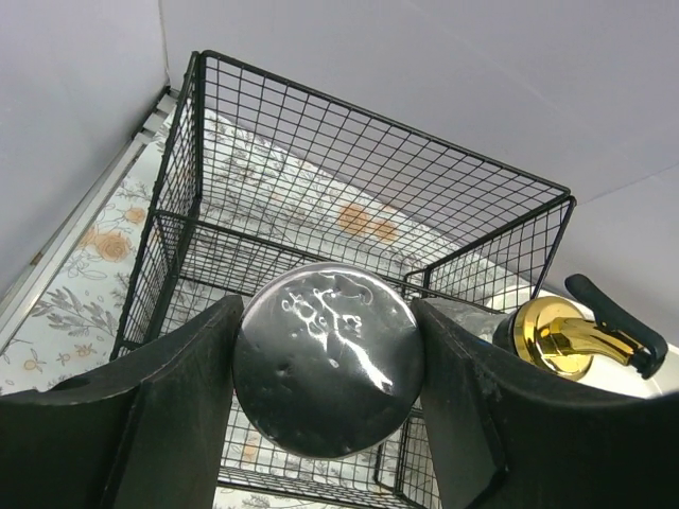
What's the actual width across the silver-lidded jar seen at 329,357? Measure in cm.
5.5
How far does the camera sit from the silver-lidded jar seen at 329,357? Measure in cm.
12.4
